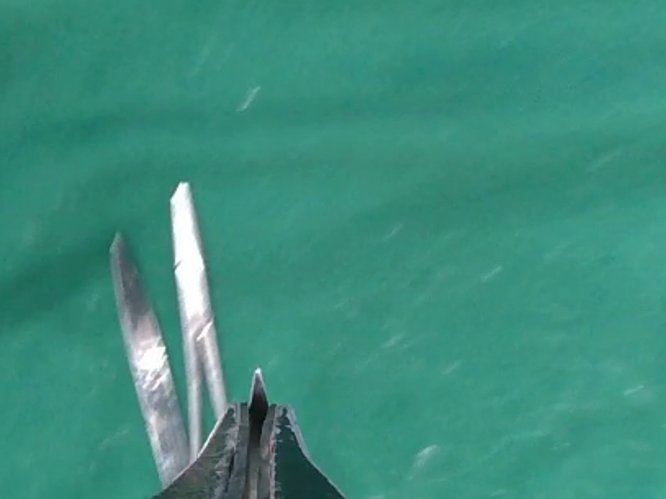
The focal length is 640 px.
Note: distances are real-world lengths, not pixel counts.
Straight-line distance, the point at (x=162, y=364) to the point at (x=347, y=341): 6.0 cm.
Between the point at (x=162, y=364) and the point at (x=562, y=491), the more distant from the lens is the point at (x=562, y=491).
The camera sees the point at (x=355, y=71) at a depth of 18.1 cm.
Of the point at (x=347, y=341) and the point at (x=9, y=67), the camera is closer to the point at (x=9, y=67).
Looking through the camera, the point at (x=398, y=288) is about 20.3 cm away.
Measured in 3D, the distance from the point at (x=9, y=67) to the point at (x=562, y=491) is 23.0 cm.
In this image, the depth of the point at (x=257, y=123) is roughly 18.2 cm.
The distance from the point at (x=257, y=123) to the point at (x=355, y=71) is 3.1 cm.
